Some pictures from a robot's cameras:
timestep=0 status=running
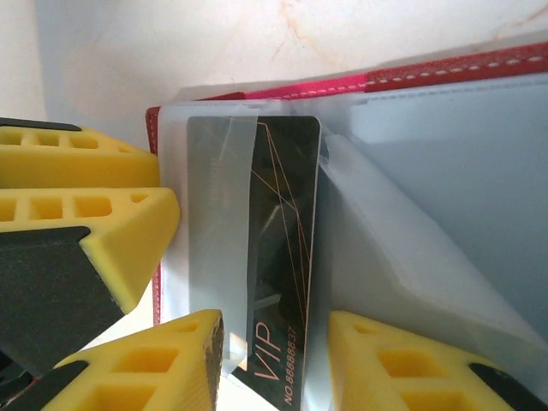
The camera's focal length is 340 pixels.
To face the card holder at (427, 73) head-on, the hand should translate 1.3 inches right and 2.6 inches up.
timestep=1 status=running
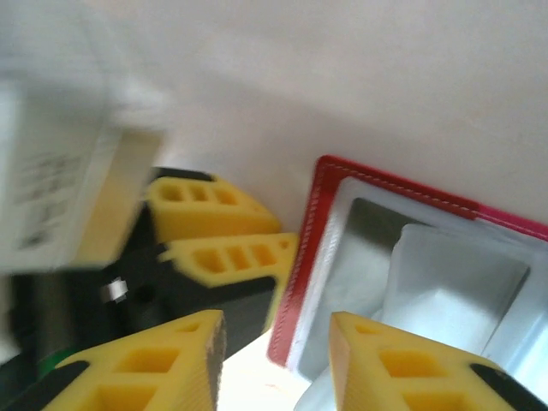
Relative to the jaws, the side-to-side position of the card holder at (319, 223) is 0.7 inches right.
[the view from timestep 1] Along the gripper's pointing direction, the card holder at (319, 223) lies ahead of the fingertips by 2.2 inches.
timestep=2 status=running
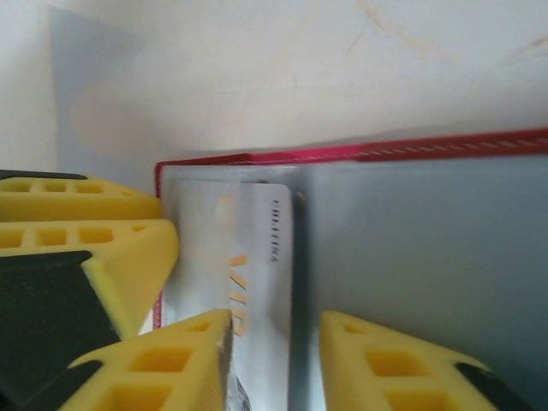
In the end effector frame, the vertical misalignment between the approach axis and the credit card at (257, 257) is 0.3 inches up.
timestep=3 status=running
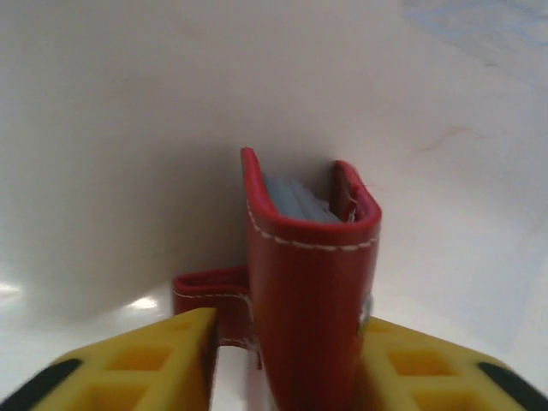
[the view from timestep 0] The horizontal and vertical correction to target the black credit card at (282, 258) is 0.1 inches right and 0.7 inches up.
